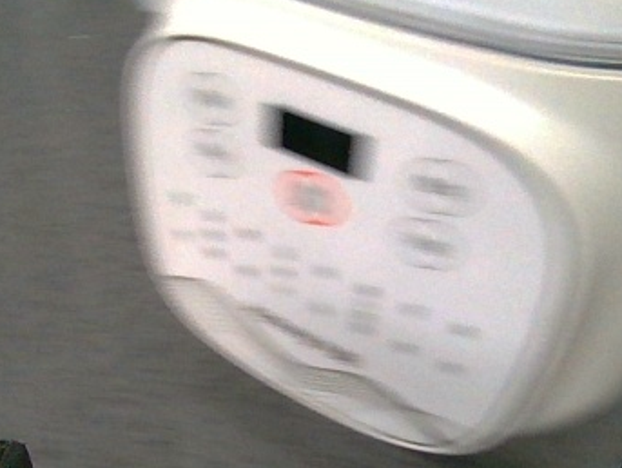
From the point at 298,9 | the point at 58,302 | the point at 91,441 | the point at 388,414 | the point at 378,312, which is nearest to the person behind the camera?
the point at 298,9

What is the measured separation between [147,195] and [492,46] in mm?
134

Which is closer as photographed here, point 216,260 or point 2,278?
point 216,260

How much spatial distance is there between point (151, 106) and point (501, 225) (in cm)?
11.5

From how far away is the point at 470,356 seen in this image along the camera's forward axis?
0.213 metres

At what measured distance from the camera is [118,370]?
301mm

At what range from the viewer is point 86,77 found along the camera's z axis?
49.4 cm

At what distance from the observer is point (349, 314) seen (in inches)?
9.01

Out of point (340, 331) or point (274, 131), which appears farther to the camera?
point (340, 331)

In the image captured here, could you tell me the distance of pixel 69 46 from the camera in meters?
0.528

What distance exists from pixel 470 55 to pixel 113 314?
215 mm

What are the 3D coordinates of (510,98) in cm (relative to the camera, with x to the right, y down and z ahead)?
(4.5, -3.0, 17.2)

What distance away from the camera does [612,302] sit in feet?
0.673

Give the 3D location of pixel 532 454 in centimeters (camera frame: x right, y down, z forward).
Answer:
(8.6, 8.6, 28.0)

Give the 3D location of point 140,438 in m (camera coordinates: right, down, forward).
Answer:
(-0.068, 0.081, 0.276)

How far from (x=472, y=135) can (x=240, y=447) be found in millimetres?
160

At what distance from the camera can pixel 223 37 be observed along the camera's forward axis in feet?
0.660

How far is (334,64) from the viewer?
0.610 ft

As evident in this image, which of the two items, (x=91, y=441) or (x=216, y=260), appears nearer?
(x=216, y=260)

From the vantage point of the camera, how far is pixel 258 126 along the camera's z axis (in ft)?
0.683

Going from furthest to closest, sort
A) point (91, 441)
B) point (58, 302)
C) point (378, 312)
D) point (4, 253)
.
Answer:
point (4, 253), point (58, 302), point (91, 441), point (378, 312)

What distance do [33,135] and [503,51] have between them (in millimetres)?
342

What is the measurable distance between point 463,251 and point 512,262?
0.013 meters
